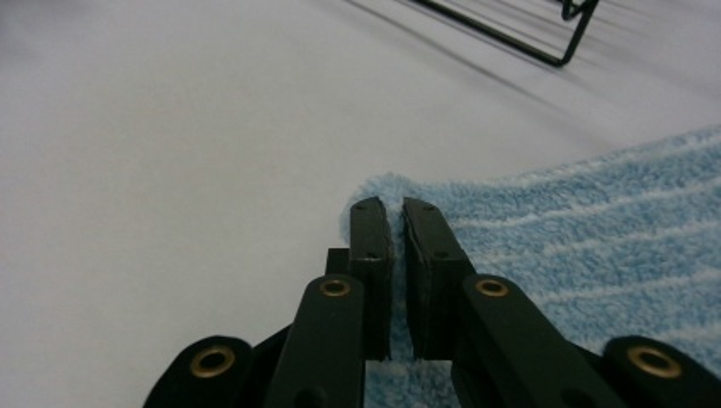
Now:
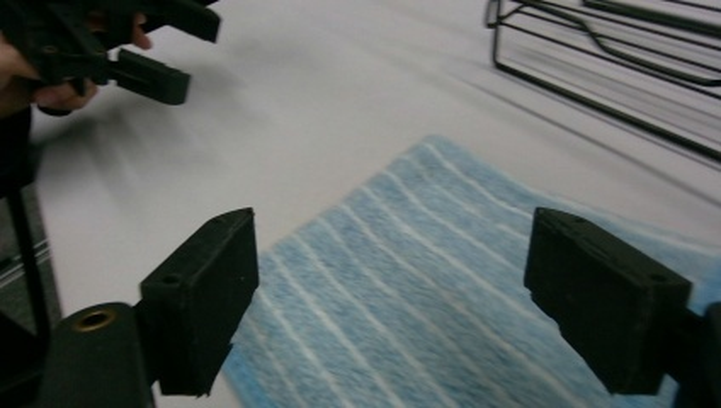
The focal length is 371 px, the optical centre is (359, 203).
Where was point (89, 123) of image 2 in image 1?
out of view
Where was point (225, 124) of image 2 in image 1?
[50, 19]
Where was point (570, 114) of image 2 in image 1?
out of view
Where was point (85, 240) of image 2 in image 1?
out of view
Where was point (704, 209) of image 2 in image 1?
[451, 65]
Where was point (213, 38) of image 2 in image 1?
out of view
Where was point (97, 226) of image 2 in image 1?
out of view
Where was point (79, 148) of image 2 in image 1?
out of view
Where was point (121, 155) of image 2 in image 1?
out of view
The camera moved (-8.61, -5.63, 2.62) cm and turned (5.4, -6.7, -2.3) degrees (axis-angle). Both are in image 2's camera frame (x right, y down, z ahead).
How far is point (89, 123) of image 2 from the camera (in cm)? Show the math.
Same point in image 1: out of view, so can't triangulate
Depth ≈ 31.4 cm
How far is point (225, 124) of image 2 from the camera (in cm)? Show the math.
Same point in image 1: (50, 19)
Lens distortion: small
Corrected for the turn = (50, 19) rotated by (-5.4, 6.7, 2.3) degrees = (133, 64)
Disparity in x = 133 − 225 = -92 px
Pixels from centre = 133 − 359 = -226 px
Depth = (focal length × move right − pixels from centre × move ahead) ÷ disparity = (371 × (-8.61) − (-226) × 2.62) ÷ (-92) = (-3194.31 − (-592.12)) ÷ (-92) = -2602.19 ÷ (-92) = 28.3 cm
